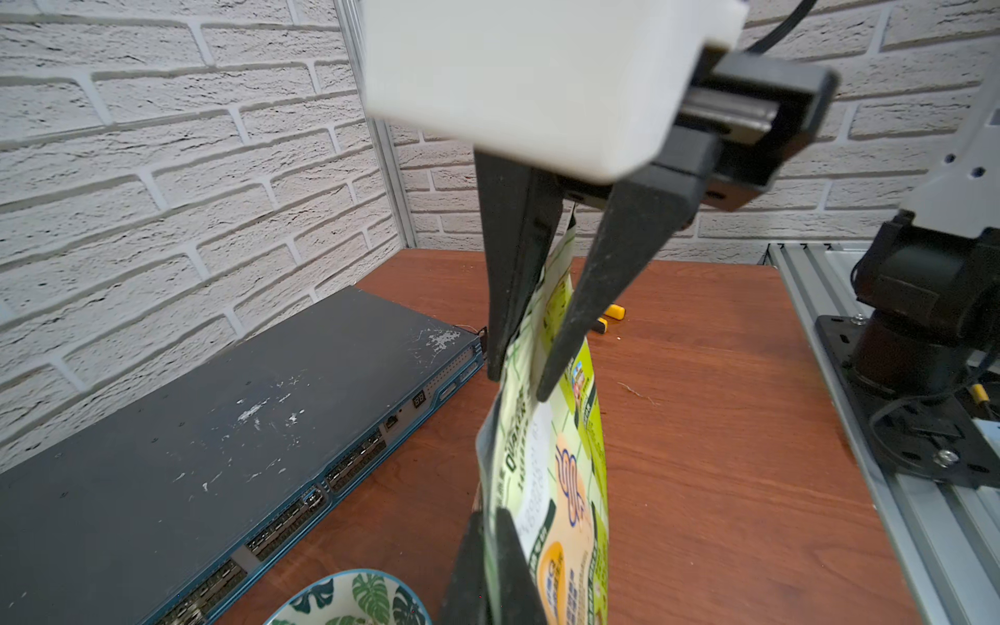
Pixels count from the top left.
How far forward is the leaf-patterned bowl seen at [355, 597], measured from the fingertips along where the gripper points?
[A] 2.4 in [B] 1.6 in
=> A
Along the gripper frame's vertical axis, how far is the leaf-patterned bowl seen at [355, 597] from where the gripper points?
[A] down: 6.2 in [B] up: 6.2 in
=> A
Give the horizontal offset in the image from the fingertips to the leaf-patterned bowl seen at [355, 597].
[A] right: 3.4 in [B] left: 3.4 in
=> B
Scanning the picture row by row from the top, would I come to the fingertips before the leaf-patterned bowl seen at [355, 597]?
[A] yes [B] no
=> A
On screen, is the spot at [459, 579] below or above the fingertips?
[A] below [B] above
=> A
